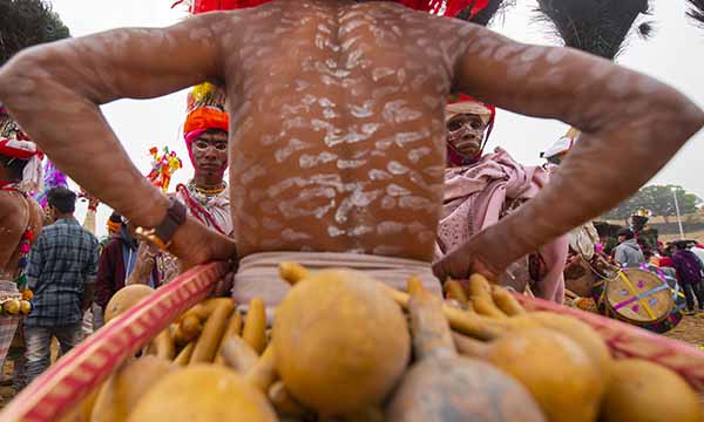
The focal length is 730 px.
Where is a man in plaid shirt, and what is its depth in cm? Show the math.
Location: (58, 281)
Endpoints: (34, 378), (72, 192)
Apparent span = sqrt((72 - 34)^2 + (378 - 192)^2) = 190 px
Real span ≈ 117.4 cm
Distance from the camera = focal length * real span / apparent span = 730 * 117.4 / 190 = 451.1 cm
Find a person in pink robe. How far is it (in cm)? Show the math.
Location: (493, 198)
Endpoints: (448, 104), (547, 299)
Apparent span = sqrt((547 - 448)^2 + (299 - 104)^2) = 219 px
Real span ≈ 87.4 cm
Distance from the camera = focal length * real span / apparent span = 730 * 87.4 / 219 = 291.3 cm
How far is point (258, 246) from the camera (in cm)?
167.5
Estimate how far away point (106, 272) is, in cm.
432.4
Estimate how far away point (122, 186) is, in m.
1.665
